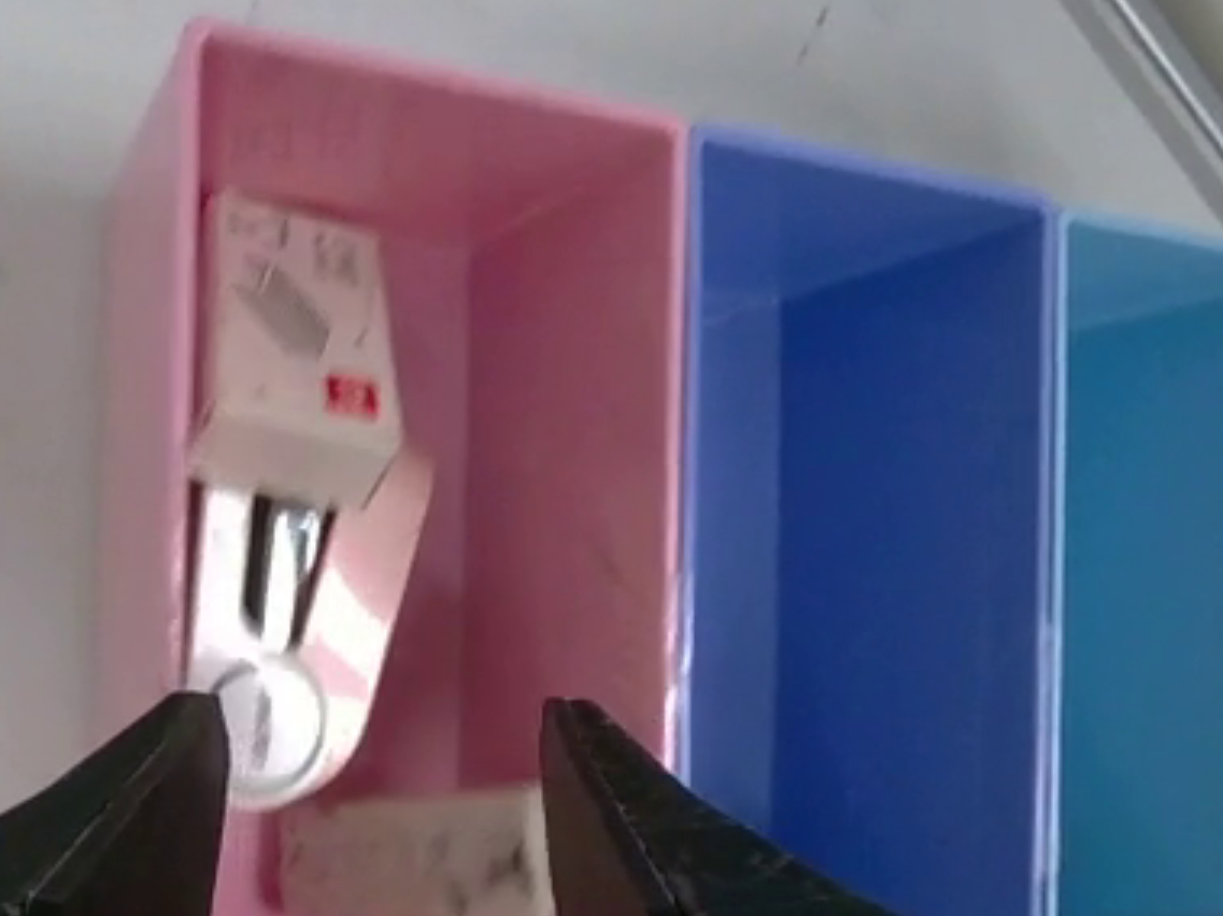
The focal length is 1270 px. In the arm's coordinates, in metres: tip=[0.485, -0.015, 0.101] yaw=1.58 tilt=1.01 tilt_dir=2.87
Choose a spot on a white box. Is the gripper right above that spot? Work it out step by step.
White box: at (298, 359)
Spot straight below the gripper: (255, 709)
Gap right in the picture ≈ 0.003 m
Gap up in the picture ≈ 0.053 m
Picture right, in the arm's axes = (cos(yaw), sin(yaw)) = (cos(1.58), sin(1.58)) = (-0.009, 1.000)
Picture up, in the arm's axes = (-sin(yaw), cos(yaw)) = (-1.000, -0.009)
Move = gap right × picture right + gap up × picture up = 0.003 × (-0.009, 1.000) + 0.053 × (-1.000, -0.009) = (-0.053, 0.003) m
Target = tip + move = (0.485, -0.015) + (-0.053, 0.003) = (0.432, -0.012) m
Length of the move = √((-0.053)² + 0.003²) = 0.053 m
Lined up (within 0.02 m)? 0.053 ≥ 0.02, so no
